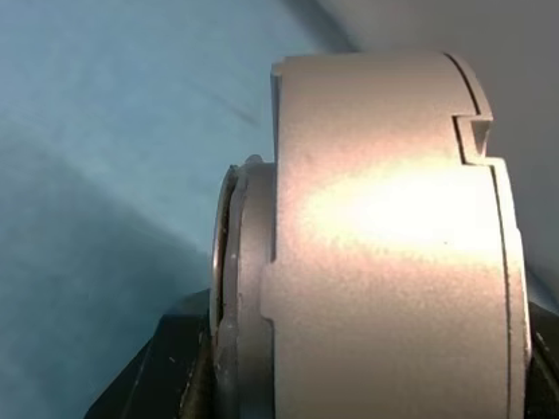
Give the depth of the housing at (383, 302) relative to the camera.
2.5 inches

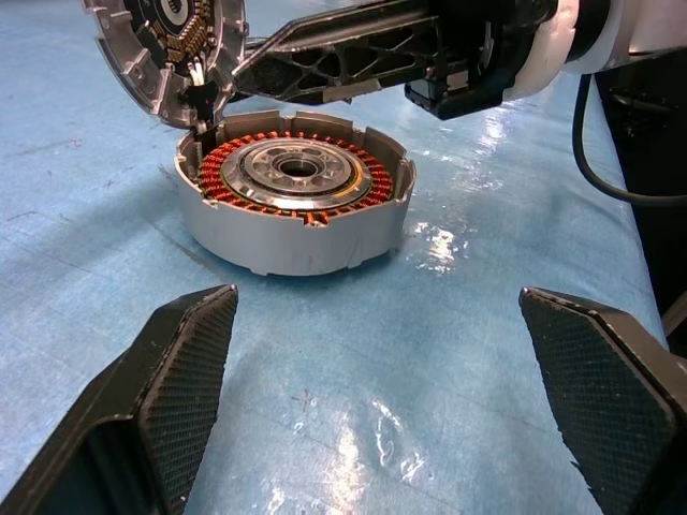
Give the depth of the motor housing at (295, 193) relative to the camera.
6.0 inches

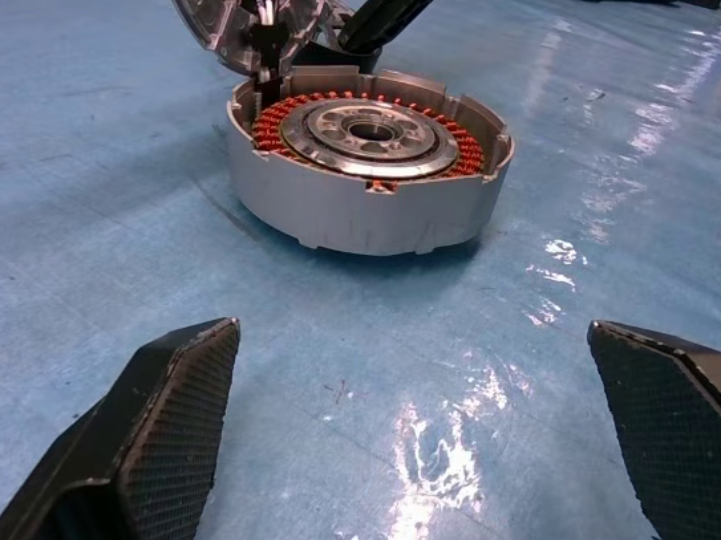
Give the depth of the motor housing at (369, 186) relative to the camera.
5.6 inches

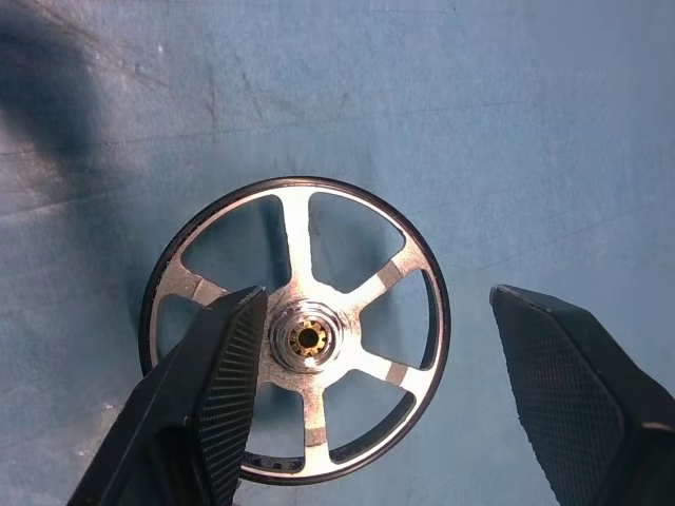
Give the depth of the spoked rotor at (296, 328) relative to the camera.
4.6 inches

